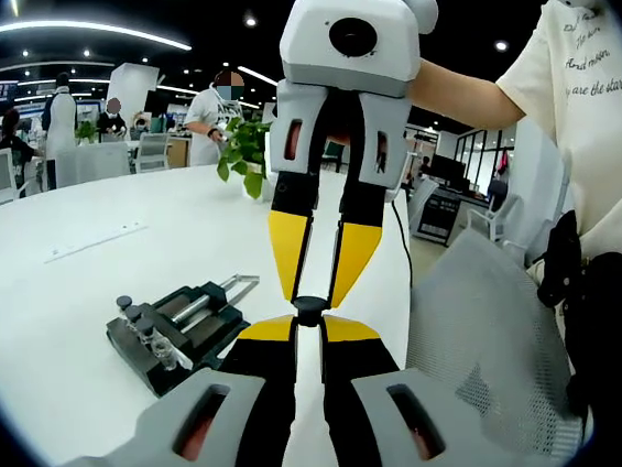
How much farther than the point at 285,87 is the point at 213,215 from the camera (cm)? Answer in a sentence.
Taking the point at 285,87 as the reference, the point at 213,215 is farther away by 47.3 cm.
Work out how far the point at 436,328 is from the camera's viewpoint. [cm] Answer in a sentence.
In this image, the depth of the point at 436,328 is roughly 27.3 cm.
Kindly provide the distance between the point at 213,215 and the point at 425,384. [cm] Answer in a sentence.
The estimated distance from the point at 425,384 to the point at 213,215 is 62.6 cm.
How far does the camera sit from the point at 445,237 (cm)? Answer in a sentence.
The point at 445,237 has a depth from the camera of 251.1 cm.
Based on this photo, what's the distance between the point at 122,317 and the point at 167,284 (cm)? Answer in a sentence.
The point at 122,317 and the point at 167,284 sit about 13.6 cm from each other.
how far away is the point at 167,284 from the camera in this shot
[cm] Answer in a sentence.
The point at 167,284 has a depth from the camera of 30.5 cm.
